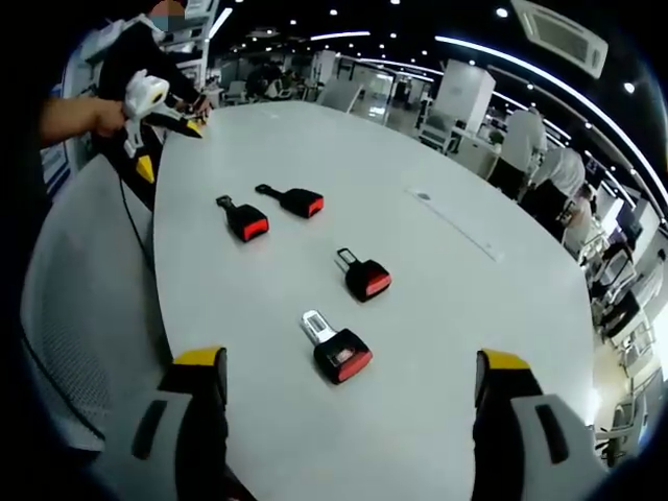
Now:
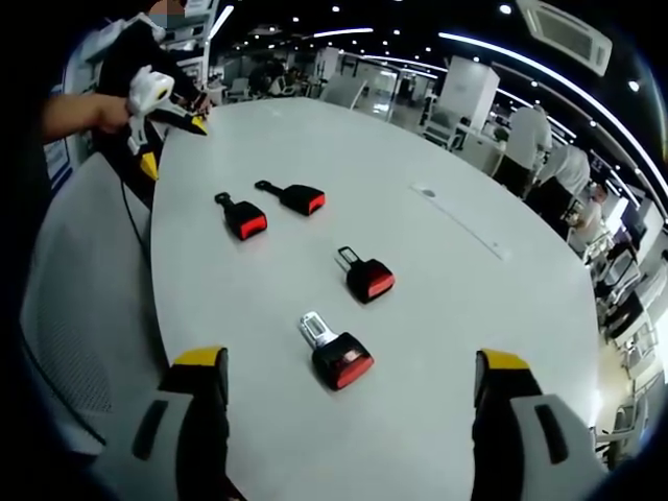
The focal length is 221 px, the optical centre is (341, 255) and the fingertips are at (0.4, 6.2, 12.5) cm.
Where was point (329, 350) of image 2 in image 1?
[330, 345]
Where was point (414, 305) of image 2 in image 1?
[411, 304]
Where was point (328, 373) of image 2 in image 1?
[329, 367]
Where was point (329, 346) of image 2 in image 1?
[329, 341]
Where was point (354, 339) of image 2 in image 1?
[354, 335]
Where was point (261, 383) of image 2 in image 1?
[264, 379]
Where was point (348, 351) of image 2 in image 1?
[343, 349]
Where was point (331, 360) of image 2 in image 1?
[332, 355]
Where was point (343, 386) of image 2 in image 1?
[344, 380]
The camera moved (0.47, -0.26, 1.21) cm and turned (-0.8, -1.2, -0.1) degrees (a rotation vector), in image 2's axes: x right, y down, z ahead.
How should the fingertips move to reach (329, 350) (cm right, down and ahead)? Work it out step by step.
Same point in image 1: (330, 345)
Lens distortion: small
Corrected for the turn = (330, 345) rotated by (0.8, 1.2, 0.1) degrees = (335, 341)
Disparity in y = 341 − 350 = -9 px, too small to triangulate
Depth ≈ 19.8 cm
Right of the camera ≈ -1.2 cm
Down from the camera ≈ 9.1 cm
From the fingertips = (right, down, depth) − fingertips = (-1.2, 9.1, 19.8) − (0.4, 6.2, 12.5) = (-1.6, 2.9, 7.3) cm
Between the fingers? no
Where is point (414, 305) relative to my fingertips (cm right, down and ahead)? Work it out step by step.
Same point in image 1: (411, 304)
Lens distortion: small
Corrected for the turn = (411, 304) rotated by (0.8, 1.2, 0.1) degrees = (416, 301)
Disparity in y = 301 − 305 = -4 px, too small to triangulate
Depth ≈ 28.0 cm
Right of the camera ≈ 9.8 cm
Down from the camera ≈ 6.7 cm
From the fingertips = (right, down, depth) − fingertips = (9.8, 6.7, 28.0) − (0.4, 6.2, 12.5) = (9.4, 0.5, 15.5) cm
Between the fingers? no
